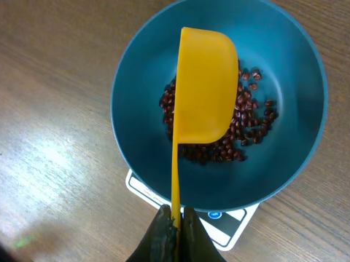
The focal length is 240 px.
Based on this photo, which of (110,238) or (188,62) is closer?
(188,62)

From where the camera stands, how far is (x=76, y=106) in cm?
35.4

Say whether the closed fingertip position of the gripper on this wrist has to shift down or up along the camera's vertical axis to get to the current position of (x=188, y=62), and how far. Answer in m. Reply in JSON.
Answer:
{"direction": "up", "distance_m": 0.070}

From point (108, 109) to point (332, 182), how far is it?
28.5 cm

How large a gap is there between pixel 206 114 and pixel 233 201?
0.092 metres

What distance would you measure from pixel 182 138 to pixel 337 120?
19.7cm

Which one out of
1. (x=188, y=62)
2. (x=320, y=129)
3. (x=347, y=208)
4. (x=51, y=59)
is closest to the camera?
(x=188, y=62)

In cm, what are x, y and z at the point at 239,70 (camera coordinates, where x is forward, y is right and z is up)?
(23.4, 6.4, 6.0)

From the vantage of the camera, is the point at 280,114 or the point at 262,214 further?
the point at 262,214

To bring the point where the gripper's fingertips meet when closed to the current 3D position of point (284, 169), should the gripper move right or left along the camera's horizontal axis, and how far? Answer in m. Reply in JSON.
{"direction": "right", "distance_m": 0.081}

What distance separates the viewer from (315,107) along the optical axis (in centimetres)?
16.1

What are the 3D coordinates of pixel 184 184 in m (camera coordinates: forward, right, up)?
(0.218, 0.009, -0.049)

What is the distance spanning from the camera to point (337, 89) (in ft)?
0.775

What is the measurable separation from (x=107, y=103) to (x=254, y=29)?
220 mm

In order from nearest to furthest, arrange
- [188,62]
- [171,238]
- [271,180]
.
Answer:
[171,238]
[188,62]
[271,180]

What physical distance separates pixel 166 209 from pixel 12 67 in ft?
1.426

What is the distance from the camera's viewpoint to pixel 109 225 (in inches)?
13.37

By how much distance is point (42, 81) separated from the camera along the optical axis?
0.376m

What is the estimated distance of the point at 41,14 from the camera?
0.373 meters

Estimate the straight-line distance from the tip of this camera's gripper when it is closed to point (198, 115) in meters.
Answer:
0.053

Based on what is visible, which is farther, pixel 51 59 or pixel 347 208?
pixel 51 59

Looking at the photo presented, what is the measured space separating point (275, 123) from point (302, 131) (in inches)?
1.65

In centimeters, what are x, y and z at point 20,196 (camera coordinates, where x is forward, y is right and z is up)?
(40.2, -26.1, -11.1)

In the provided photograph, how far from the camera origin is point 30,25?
1.254 ft

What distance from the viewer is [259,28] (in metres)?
0.188

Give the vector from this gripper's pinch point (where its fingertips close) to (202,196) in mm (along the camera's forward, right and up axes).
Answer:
(106, 21, -21)

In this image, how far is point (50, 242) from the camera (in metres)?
0.382
